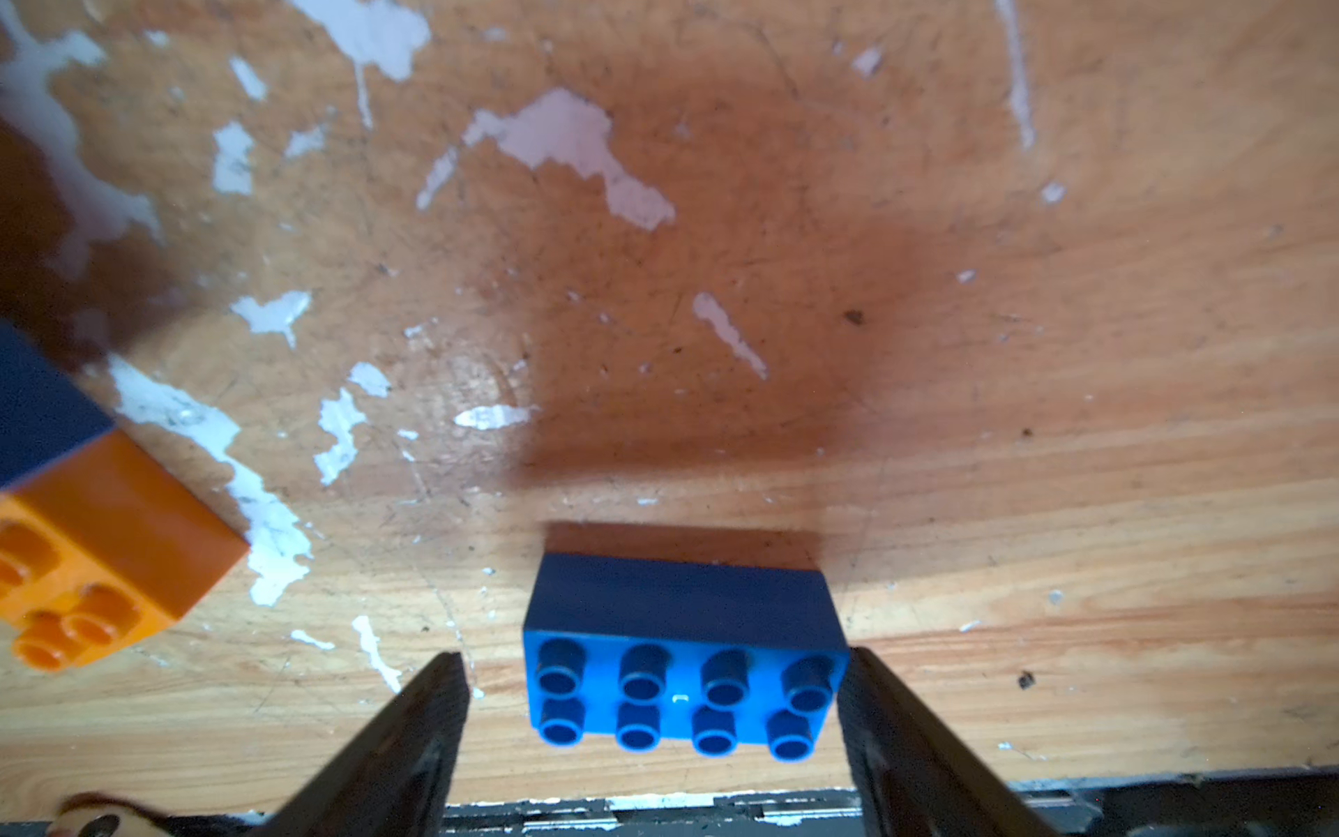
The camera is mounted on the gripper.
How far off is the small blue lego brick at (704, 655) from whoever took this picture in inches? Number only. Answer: 3.6
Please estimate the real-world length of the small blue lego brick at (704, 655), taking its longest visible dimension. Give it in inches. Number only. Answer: 2.4
